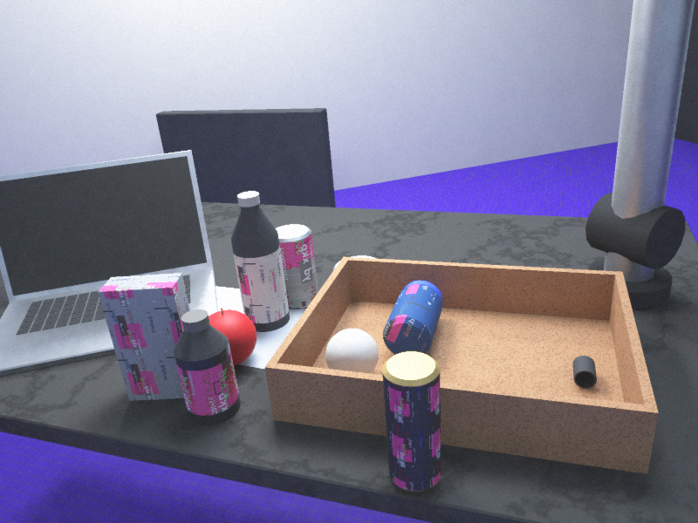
[request] Guess how far the jar seen at (414, 318) is from the lens.
[reply] 75.2 centimeters
[request] Guess how far the surface at (367, 329) is from the lens.
[reply] 85.6 centimeters
[request] Guess how far the ball seen at (352, 351) is from the lens.
[reply] 70.9 centimeters
[request] Guess how far the surface at (560, 277) is from the lens.
[reply] 82.2 centimeters
[request] Guess how far the bottle seen at (259, 266) is from the lens.
[reply] 83.3 centimeters
